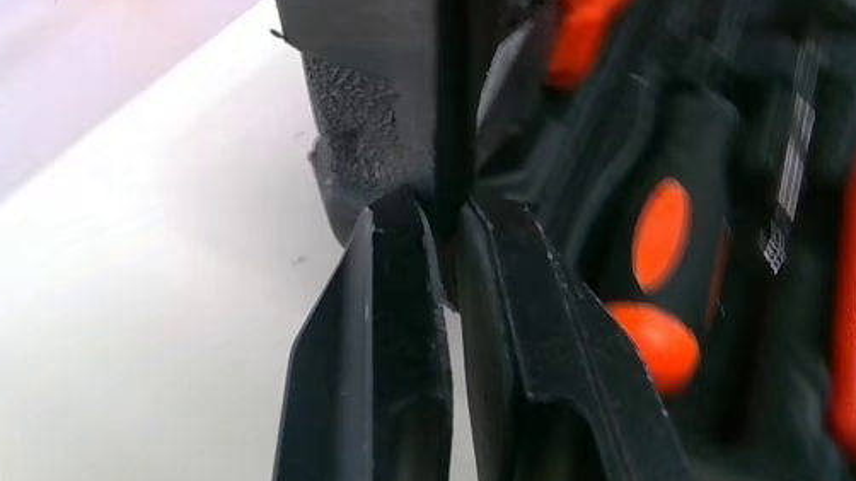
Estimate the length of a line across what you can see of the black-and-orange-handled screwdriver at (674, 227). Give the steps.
Actual size ≈ 2.4 cm
Opposite edges: (621, 214), (727, 241)
Size in pixels = √((727 − 621)² + (241 − 214)²) = 109 px
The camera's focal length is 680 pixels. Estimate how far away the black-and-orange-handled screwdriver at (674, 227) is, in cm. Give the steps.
Depth = focal length × actual size ÷ size in pixels = 680 × 2.4 ÷ 109 = 15.0 cm
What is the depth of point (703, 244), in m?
0.15
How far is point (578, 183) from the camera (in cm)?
16.3
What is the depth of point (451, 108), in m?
0.09
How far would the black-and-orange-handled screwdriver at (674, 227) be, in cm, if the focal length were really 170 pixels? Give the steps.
Depth = focal length × actual size ÷ size in pixels = 170 × 2.4 ÷ 109 = 3.7 cm
